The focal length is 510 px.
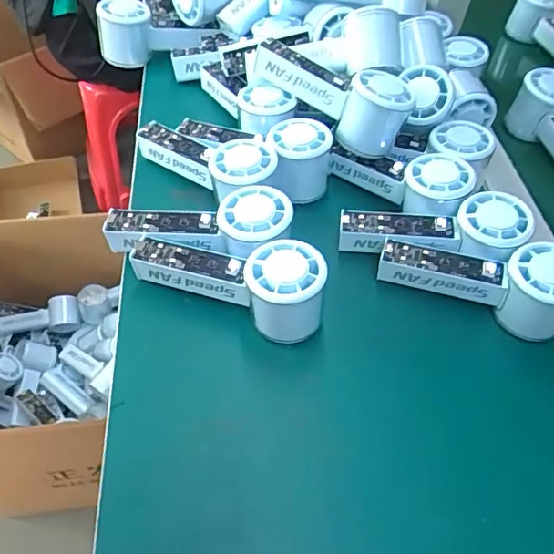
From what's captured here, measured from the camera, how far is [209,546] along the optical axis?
33.8 centimetres

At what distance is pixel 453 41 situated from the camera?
56.0 centimetres

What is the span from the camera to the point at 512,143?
57.5 cm

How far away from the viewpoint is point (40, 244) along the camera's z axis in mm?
905

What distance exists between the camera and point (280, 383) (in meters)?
0.38

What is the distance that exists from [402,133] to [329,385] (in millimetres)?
252

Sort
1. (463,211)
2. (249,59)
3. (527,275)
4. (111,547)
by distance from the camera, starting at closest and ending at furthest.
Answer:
(111,547)
(527,275)
(463,211)
(249,59)

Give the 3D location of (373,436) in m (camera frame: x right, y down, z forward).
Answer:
(0.069, 0.115, 0.369)

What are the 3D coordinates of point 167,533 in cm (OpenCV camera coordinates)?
(-7.2, 16.8, 33.5)

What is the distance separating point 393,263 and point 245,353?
0.450 feet

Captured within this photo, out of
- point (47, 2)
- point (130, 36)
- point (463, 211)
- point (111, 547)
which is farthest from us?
point (47, 2)

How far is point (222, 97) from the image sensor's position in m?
0.55

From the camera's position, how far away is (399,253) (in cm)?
40.9

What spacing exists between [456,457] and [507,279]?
0.14 metres

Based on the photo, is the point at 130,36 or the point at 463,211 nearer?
the point at 463,211

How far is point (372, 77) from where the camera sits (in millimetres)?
438

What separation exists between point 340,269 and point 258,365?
12.1 centimetres

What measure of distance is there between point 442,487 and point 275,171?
27.3 centimetres

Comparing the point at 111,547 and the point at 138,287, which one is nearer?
the point at 111,547

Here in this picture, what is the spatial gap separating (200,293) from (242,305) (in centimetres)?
3.7

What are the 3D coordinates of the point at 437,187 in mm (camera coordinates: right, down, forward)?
(131, -73, 417)

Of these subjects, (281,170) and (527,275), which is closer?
(527,275)

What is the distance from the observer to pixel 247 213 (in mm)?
391
